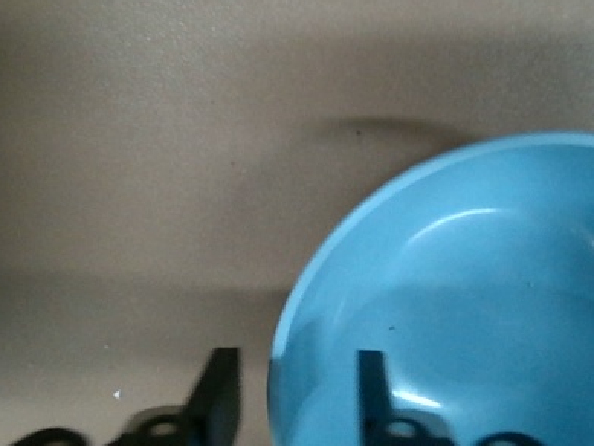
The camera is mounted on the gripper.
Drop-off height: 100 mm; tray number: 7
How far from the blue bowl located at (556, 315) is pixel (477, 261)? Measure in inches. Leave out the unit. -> 1.3
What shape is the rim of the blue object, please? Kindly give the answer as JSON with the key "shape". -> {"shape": "round"}
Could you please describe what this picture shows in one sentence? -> A shiny blue bowl, partly out of frame, sits on a plain beige-brown surface, with the dark jaws of a gripper at the bottom edge.
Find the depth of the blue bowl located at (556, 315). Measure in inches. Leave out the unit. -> 7.4
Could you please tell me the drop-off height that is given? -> The drop-off height given is 100 mm.
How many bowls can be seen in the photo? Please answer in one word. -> One
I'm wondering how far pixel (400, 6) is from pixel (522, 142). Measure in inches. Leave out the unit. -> 2.3
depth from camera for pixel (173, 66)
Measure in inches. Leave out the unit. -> 7.1
